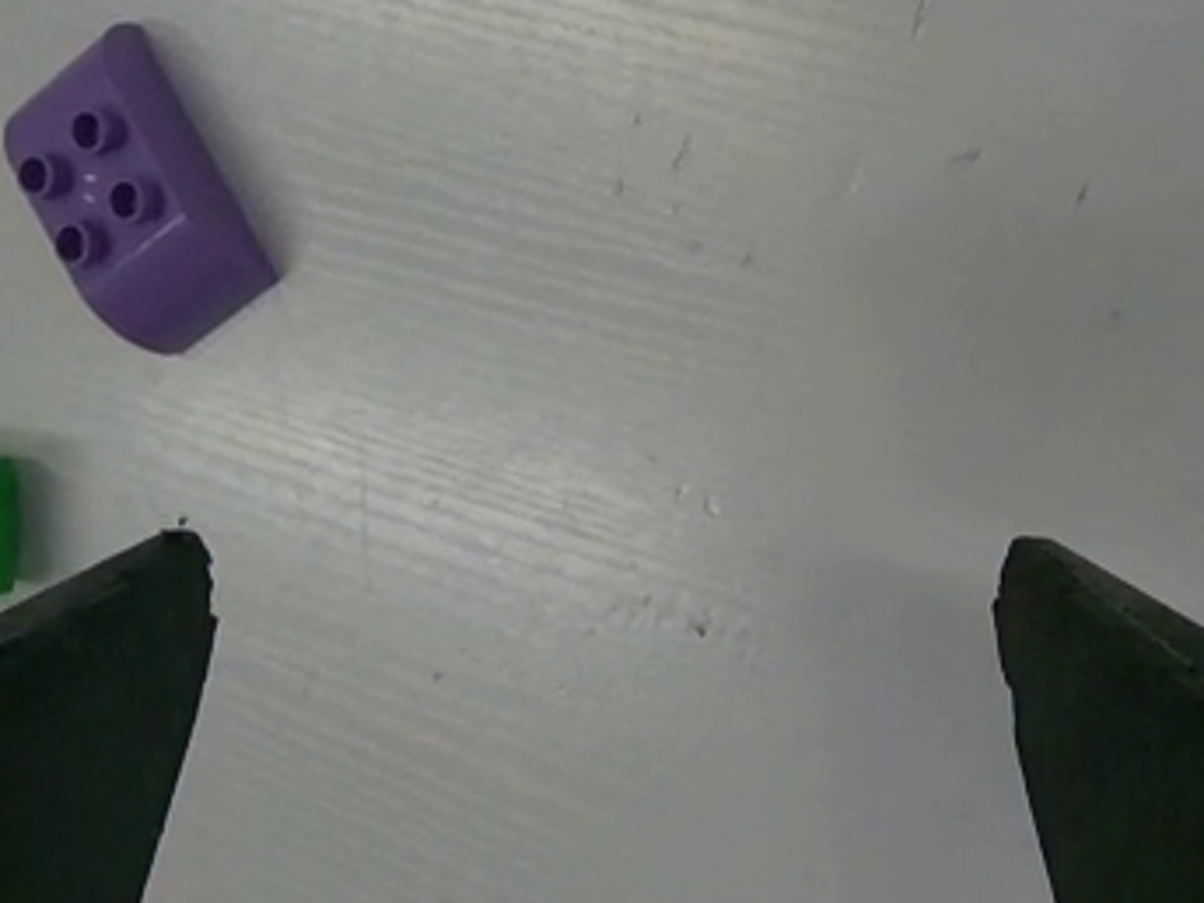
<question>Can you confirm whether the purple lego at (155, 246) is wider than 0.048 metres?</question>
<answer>Nope</answer>
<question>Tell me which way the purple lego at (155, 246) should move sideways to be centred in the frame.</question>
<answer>Right</answer>
